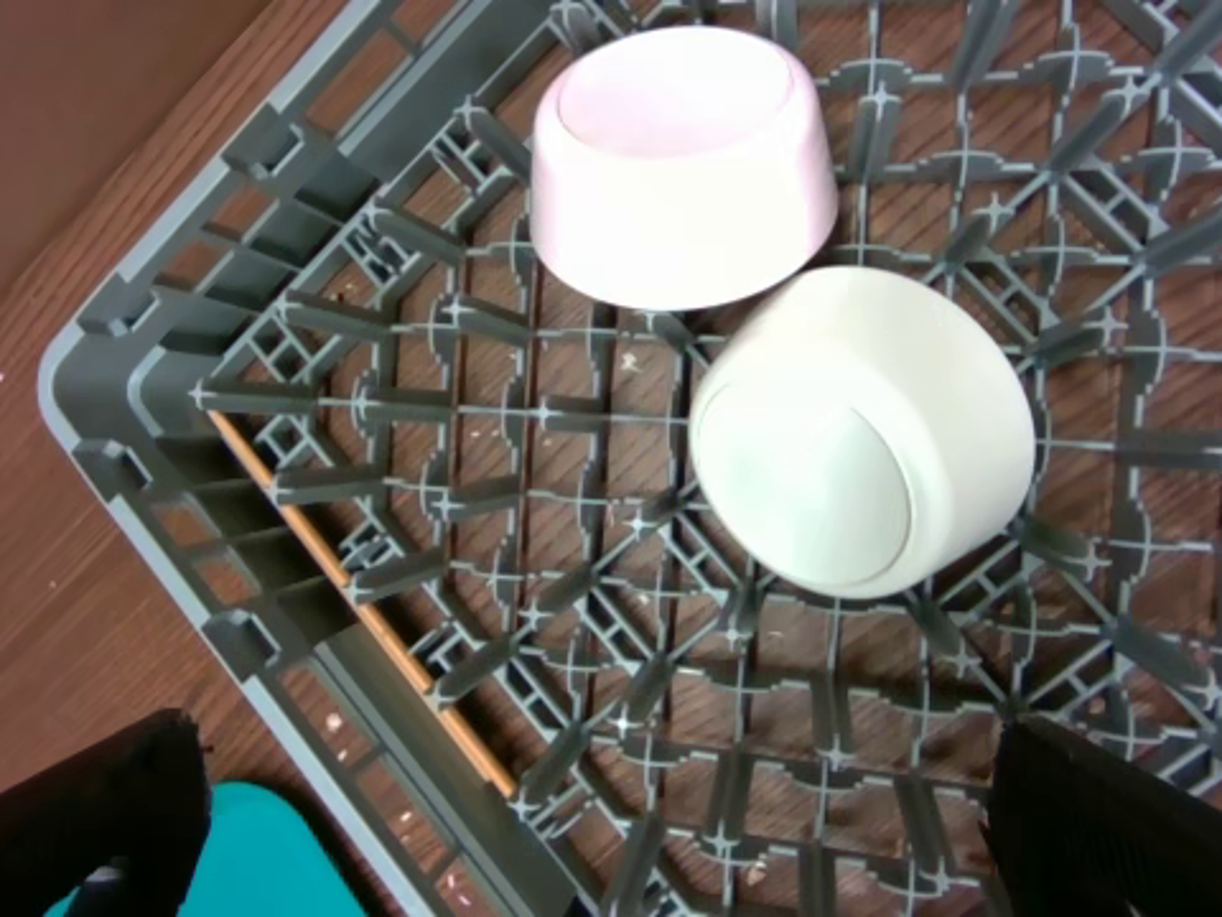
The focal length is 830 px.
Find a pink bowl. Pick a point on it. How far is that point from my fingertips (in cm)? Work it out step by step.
Where the fingertips would meet: pixel (594, 758), depth ≈ 9.5 cm
Pink bowl: pixel (681, 164), depth ≈ 26.2 cm
Forward = object depth - fingertip depth = 26.2 - 9.5 = 16.7 cm
Right of the fingertips ≈ 2.7 cm
Down from the fingertips ≈ -12.7 cm
Distance = sqrt(forward^2 + right^2 + down^2) = sqrt(16.7^2 + 2.7^2 + (-12.7)^2) = 21.2 cm
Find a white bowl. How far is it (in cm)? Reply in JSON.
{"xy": [864, 434], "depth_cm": 24.9}
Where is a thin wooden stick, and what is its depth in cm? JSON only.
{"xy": [406, 661], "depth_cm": 39.2}
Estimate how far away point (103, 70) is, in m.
0.405
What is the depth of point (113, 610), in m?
0.467
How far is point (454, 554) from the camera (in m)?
0.409
